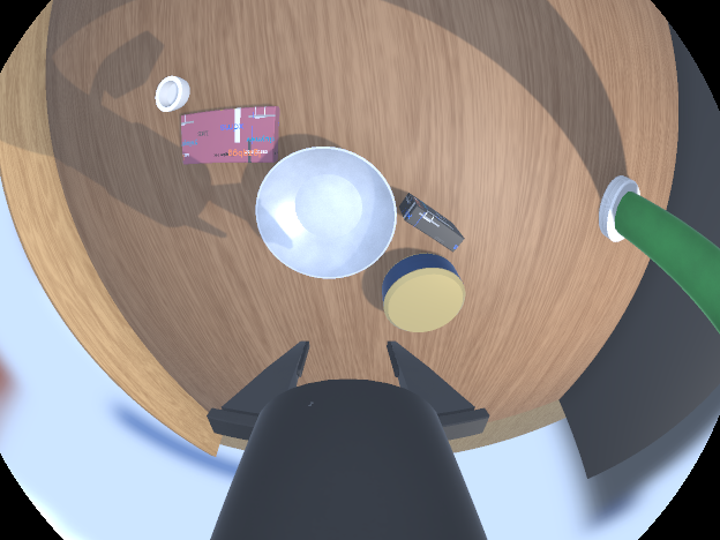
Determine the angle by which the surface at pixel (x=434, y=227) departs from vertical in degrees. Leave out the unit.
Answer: 89
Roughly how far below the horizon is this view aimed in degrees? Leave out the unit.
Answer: 56
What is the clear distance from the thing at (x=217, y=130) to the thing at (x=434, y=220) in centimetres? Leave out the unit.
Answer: 11.5
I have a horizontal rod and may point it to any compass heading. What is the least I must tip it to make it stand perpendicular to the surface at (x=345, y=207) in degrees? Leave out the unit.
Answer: 90
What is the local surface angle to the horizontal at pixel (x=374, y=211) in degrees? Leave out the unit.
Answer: 36
